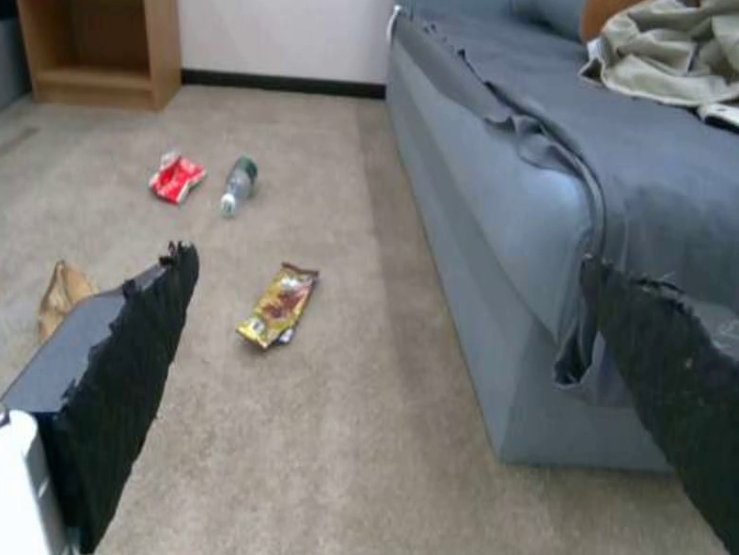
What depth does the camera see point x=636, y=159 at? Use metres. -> Around 0.483m.
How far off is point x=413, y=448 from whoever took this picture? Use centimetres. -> The depth is 61.4cm.
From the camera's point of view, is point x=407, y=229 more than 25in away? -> Yes.
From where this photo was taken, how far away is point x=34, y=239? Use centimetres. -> Close to 87.1cm.
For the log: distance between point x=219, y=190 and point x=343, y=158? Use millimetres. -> Best guess: 401mm.
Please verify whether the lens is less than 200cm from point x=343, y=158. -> Yes.
